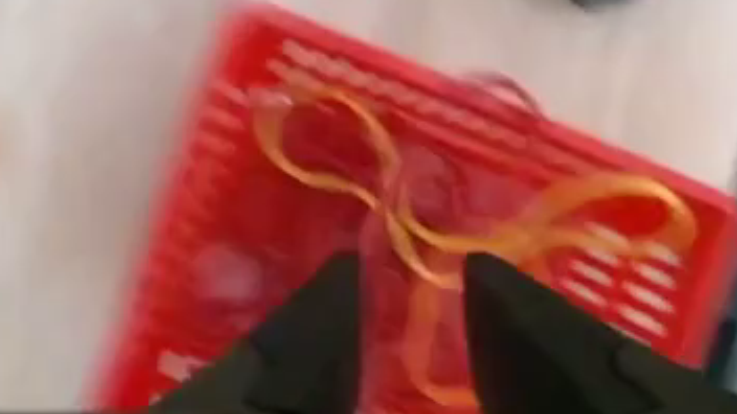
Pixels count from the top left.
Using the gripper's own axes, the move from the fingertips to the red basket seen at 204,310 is 5.7 cm left, 5.8 cm down and 8.6 cm forward.
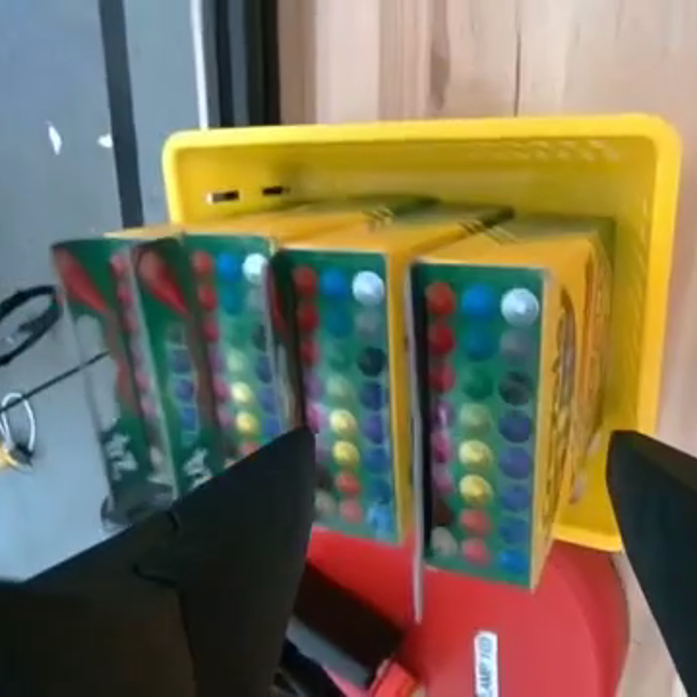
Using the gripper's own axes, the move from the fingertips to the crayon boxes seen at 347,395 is 2.3 cm left, 0.1 cm up and 2.6 cm forward.
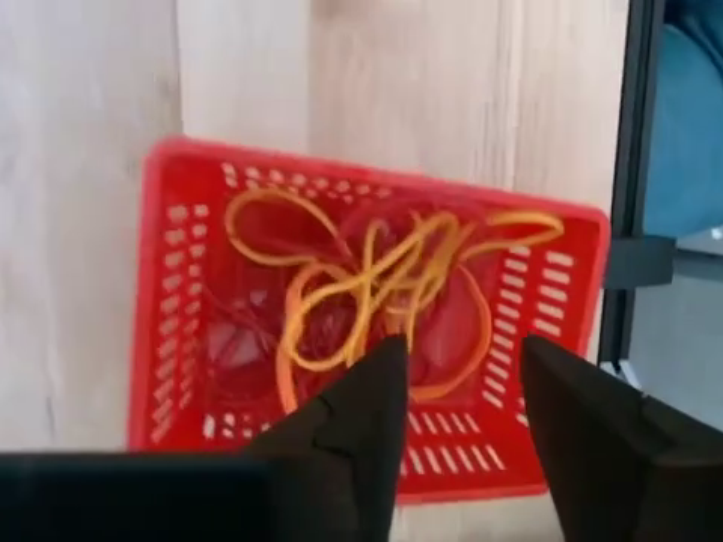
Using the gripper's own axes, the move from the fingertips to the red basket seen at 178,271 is 8.7 cm left, 0.4 cm up and 4.7 cm forward.
